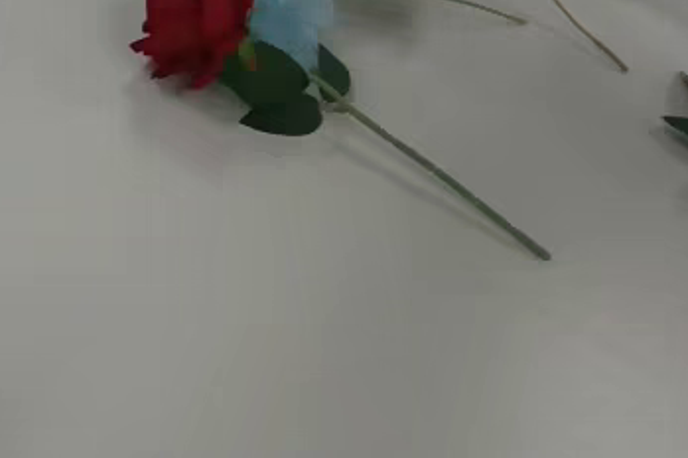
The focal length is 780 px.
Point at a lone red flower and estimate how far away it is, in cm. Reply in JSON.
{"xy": [200, 16], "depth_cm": 46.5}
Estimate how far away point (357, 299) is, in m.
0.47
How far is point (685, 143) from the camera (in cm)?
61.1
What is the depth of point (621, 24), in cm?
67.4
